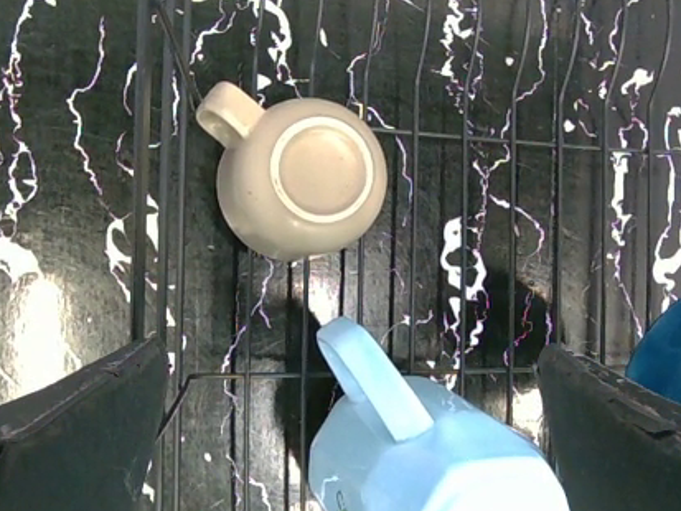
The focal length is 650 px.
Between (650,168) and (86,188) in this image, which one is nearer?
(86,188)

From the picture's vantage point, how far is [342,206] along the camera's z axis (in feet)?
0.796

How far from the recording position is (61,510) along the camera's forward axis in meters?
0.097

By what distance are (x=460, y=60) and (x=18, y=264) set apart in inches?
9.40

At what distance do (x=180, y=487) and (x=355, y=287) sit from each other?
5.00 inches

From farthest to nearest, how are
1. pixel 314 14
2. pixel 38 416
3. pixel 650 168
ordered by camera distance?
pixel 650 168, pixel 314 14, pixel 38 416

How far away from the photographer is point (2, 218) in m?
0.291

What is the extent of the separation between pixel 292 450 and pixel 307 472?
1.4cm

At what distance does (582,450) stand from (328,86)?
0.797 ft

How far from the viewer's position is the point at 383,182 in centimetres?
25.3

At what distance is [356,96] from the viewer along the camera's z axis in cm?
32.8

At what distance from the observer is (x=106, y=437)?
4.49 inches

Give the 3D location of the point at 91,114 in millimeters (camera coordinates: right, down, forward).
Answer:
(-114, -64, 300)

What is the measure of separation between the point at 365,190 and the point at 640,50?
0.728 feet

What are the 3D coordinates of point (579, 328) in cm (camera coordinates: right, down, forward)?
(13.3, 4.1, 35.1)

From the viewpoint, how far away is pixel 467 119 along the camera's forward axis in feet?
1.114

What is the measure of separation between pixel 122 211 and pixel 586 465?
242 millimetres

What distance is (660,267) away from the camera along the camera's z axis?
1.191 feet

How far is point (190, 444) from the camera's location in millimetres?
305

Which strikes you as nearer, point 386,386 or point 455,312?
point 386,386

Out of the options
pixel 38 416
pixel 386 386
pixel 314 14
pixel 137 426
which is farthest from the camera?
pixel 314 14

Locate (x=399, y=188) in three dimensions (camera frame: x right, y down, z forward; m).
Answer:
(0.031, -0.034, 0.331)

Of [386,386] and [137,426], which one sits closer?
[137,426]
